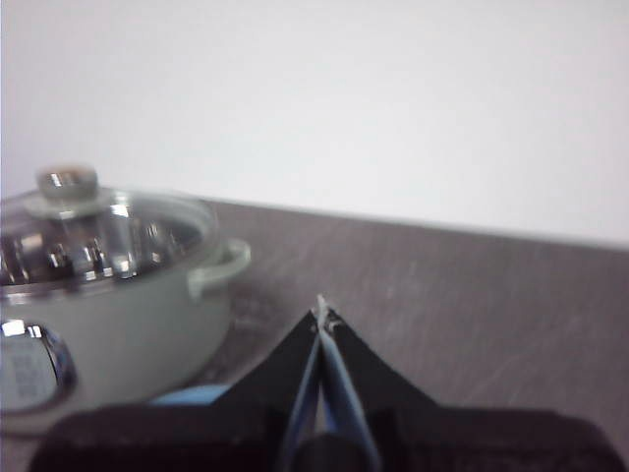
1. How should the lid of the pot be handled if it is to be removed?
It should be grasped firmly by the knob on top and lifted straight up with care.
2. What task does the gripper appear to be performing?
The gripper appears to be positioned over the surface near a lidded pot, possibly preparing to handle an item there.
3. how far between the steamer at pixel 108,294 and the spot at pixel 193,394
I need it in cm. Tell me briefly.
9.3 cm or so.
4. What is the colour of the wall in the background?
White
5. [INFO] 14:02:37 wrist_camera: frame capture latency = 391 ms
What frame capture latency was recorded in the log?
391 ms
